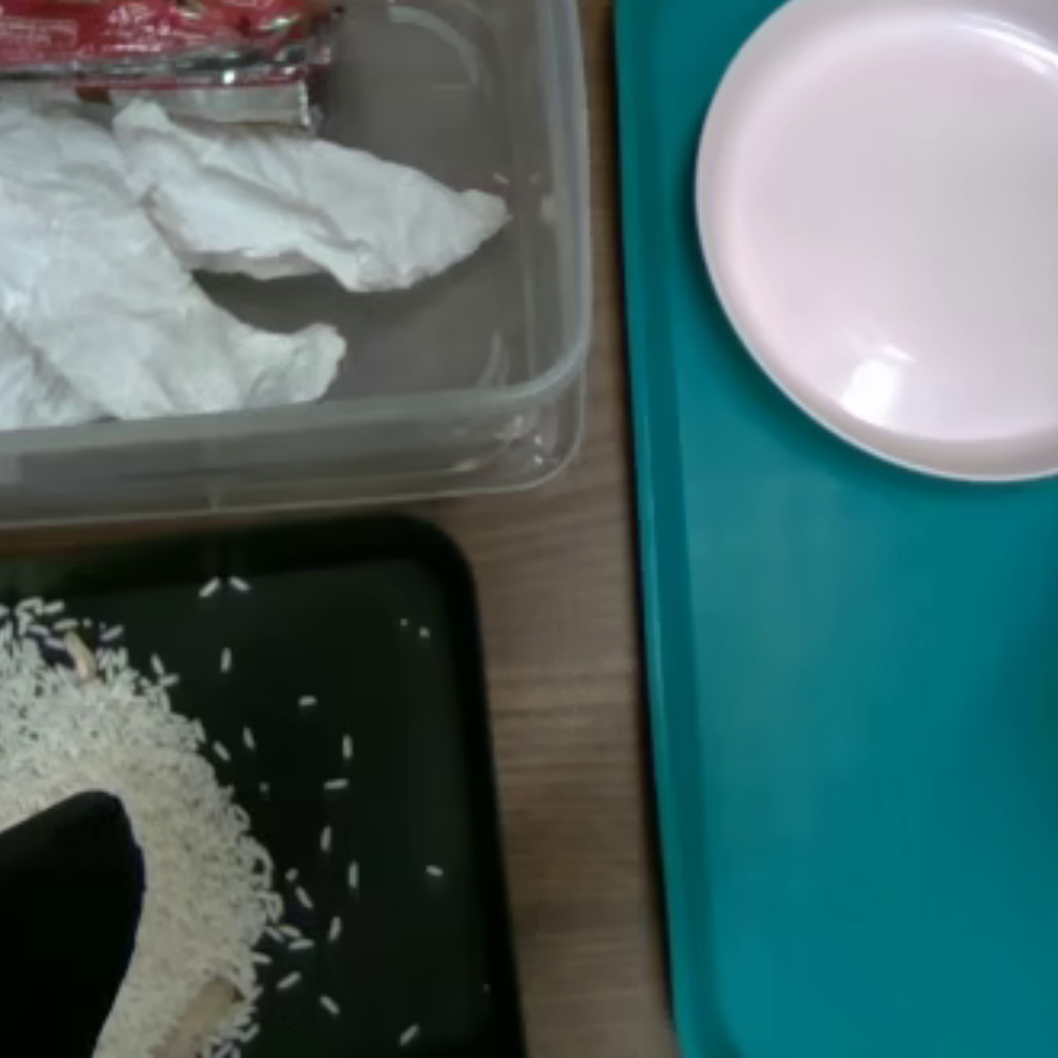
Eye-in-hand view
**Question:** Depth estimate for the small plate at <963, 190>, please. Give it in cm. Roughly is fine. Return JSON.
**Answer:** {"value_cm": 37}

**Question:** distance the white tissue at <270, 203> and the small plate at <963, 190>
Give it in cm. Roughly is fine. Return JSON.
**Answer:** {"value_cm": 23}

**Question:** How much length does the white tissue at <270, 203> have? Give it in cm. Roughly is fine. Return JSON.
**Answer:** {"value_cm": 10}

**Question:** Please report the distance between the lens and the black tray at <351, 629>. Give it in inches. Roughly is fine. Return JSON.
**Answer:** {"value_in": 13}

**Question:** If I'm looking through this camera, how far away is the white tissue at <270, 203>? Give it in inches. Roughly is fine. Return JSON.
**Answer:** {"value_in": 12}

